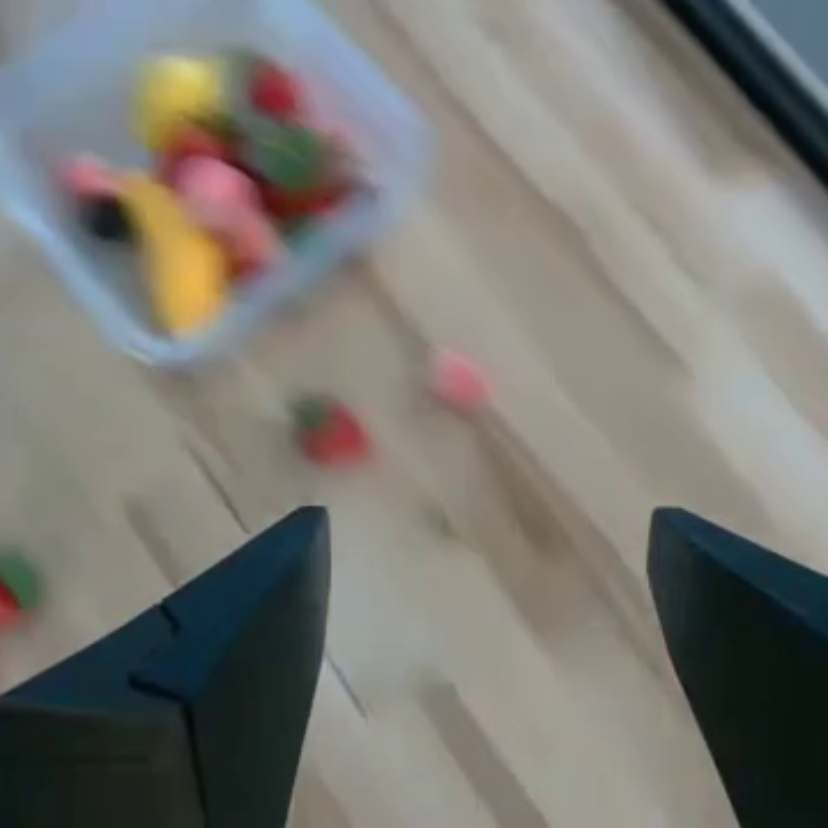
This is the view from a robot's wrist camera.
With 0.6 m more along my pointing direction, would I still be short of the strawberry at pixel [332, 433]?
no
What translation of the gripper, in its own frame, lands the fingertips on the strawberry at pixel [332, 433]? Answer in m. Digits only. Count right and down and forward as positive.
-0.062, 0.082, 0.246
